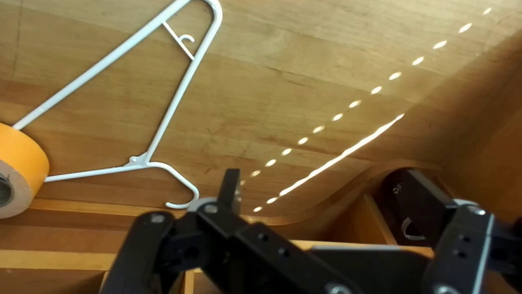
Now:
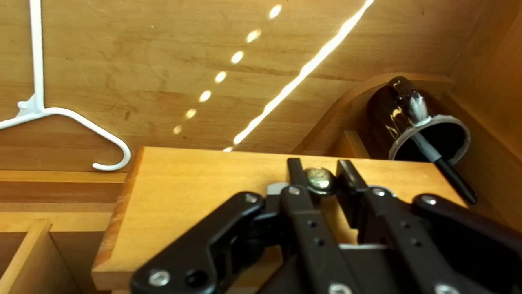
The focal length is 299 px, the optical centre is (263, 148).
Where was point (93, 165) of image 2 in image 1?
[165, 203]
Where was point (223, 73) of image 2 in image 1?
[289, 149]
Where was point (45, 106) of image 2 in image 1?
[150, 160]
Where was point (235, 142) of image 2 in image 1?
[281, 194]
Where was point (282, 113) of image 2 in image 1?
[321, 177]
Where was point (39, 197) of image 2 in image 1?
[114, 226]
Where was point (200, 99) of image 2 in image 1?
[266, 164]
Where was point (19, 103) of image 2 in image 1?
[131, 158]
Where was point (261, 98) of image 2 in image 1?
[309, 167]
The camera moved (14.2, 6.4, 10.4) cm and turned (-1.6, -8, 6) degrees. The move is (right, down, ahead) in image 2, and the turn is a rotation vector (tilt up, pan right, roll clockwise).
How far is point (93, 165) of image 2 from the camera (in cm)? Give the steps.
In image 1: (165, 203)
Lens distortion: small
With the camera's turn undone = (165, 203) rotated by (1.6, 8, -6) degrees = (215, 200)
Parallax in x = 215 - 93 = 122 px
Pixels from centre = 215 - 263 = -48 px
Depth = (focal length × move right - pixels from centre × move ahead) / parallax = (299 × 14.2 - (-48) × 10.4) / 122 = (4245.8 - (-499.2)) / 122 = 4745 / 122 = 38.9 cm
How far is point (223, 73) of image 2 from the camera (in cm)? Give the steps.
In image 1: (289, 149)
Lens distortion: small
With the camera's turn undone = (289, 149) rotated by (1.6, 8, -6) degrees = (331, 136)
Parallax in x = 331 - 223 = 108 px
Pixels from centre = 331 - 263 = 68 px
Depth = (focal length × move right - pixels from centre × move ahead) / parallax = (299 × 14.2 - 68 × 10.4) / 108 = (4245.8 - 707.2) / 108 = 3538.6 / 108 = 32.8 cm
